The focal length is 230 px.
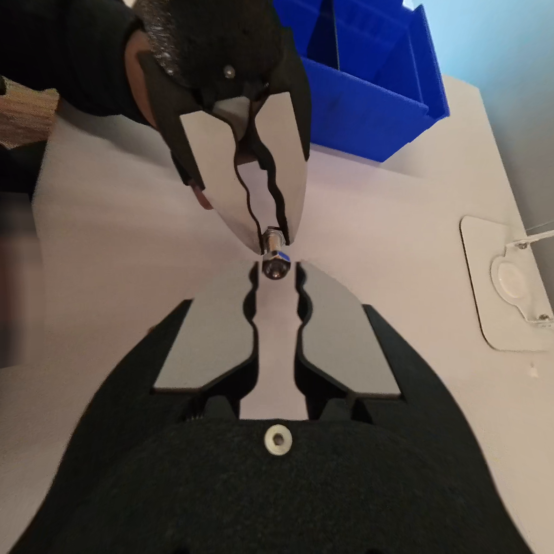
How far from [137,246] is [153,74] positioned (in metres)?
0.15

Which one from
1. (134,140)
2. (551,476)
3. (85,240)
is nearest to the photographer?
(85,240)

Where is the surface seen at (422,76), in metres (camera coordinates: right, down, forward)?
(0.202, -0.278, 0.321)

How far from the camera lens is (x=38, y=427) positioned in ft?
0.59

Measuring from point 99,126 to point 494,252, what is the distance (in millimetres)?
599

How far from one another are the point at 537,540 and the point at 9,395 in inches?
22.84

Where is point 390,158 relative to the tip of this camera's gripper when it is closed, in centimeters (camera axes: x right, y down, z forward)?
(18.9, -18.7, 24.3)

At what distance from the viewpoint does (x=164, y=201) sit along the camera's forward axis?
254 mm

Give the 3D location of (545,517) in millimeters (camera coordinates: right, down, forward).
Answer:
(341, 306, 296)

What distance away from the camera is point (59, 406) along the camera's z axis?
0.609 ft

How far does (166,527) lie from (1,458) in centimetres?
24.2

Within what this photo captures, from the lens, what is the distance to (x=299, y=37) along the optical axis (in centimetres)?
36.1

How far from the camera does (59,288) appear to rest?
8.07 inches

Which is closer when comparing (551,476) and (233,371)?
(233,371)

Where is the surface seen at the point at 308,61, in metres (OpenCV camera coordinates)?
(0.031, -0.212, 0.228)

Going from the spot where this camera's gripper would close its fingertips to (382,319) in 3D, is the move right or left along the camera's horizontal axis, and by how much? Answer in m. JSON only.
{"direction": "right", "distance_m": 0.039}

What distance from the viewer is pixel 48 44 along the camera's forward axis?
0.18 metres

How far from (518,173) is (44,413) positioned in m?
0.81

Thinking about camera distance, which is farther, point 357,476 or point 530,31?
point 530,31

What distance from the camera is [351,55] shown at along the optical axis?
383 mm

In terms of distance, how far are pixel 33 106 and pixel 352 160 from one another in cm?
132.7

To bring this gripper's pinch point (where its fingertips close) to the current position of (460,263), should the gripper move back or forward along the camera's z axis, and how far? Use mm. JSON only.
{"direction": "forward", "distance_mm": 229}

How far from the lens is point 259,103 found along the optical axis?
0.15 meters

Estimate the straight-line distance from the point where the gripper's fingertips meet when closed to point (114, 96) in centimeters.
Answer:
19.1

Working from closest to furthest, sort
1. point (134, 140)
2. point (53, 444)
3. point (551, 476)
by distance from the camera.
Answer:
point (53, 444), point (134, 140), point (551, 476)

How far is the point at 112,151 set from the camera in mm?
250

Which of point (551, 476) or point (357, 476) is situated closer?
point (357, 476)
